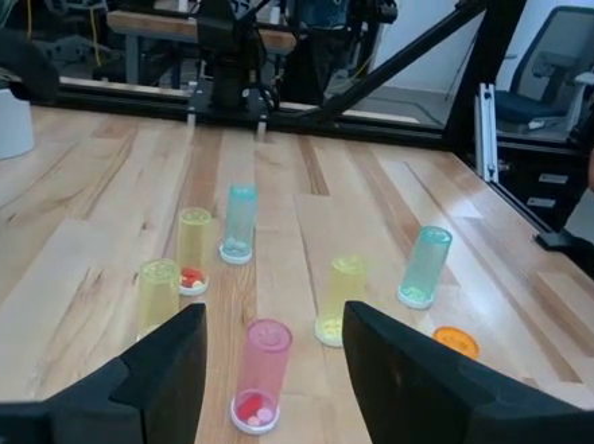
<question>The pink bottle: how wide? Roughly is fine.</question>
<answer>Best guess: 2 cm.</answer>
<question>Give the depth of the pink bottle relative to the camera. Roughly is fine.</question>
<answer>20 cm or so.</answer>
